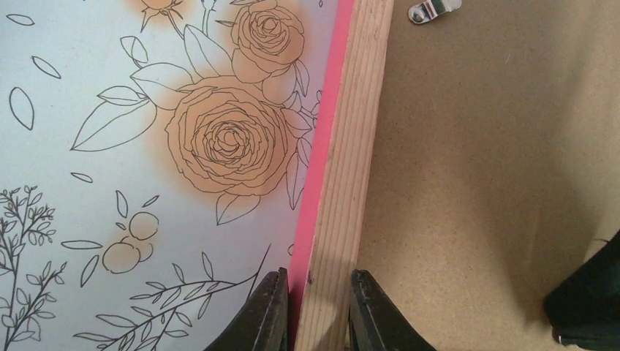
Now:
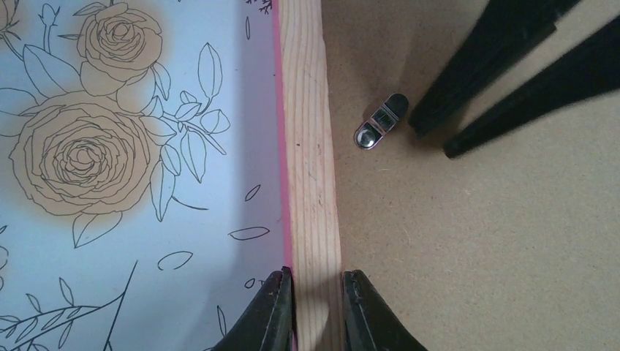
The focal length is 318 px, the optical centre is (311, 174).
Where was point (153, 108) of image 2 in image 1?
[293, 102]
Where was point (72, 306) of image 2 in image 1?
[211, 280]
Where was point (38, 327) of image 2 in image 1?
[181, 296]
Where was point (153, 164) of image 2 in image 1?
[290, 154]
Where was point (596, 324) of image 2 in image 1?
out of view
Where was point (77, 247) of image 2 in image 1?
[219, 224]
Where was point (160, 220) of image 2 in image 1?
[292, 208]
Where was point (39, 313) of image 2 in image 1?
[182, 283]
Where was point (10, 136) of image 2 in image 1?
[167, 109]
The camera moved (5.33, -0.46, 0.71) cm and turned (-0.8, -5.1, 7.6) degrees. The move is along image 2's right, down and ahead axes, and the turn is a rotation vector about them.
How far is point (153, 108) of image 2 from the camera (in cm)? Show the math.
Same point in image 1: (293, 102)
Lens distortion: small
Corrected for the turn = (293, 102) rotated by (0.8, 5.1, -7.6) degrees = (312, 99)
Parallax in x = 312 − 153 = 159 px
Pixels from centre = 312 − 311 = 1 px
Depth = (focal length × move right − pixels from centre × move ahead) ÷ parallax = (318 × 5.33 − 1 × 0.71) ÷ 159 = (1694.94 − 0.71) ÷ 159 = 1694.23 ÷ 159 = 10.7 cm
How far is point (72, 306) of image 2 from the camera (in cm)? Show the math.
Same point in image 1: (211, 280)
Lens distortion: small
Corrected for the turn = (211, 280) rotated by (0.8, 5.1, -7.6) degrees = (256, 283)
Parallax in x = 256 − 72 = 184 px
Pixels from centre = 256 − 311 = -55 px
Depth = (focal length × move right − pixels from centre × move ahead) ÷ parallax = (318 × 5.33 − (-55) × 0.71) ÷ 184 = (1694.94 − (-39.05)) ÷ 184 = 1733.99 ÷ 184 = 9.4 cm
